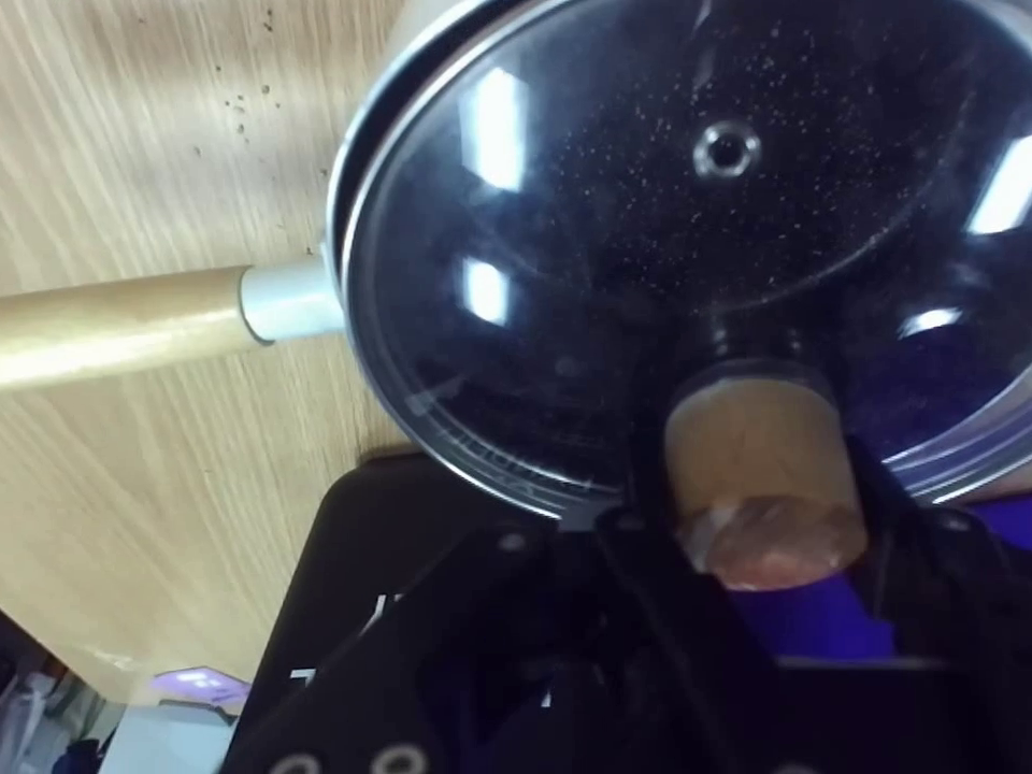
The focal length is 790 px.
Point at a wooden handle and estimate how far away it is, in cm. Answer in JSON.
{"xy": [54, 337], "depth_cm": 21.6}
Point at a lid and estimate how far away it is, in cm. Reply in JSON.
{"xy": [886, 178], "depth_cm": 14.1}
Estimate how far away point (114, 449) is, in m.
0.43
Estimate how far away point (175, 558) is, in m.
0.54
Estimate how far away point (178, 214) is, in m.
0.29
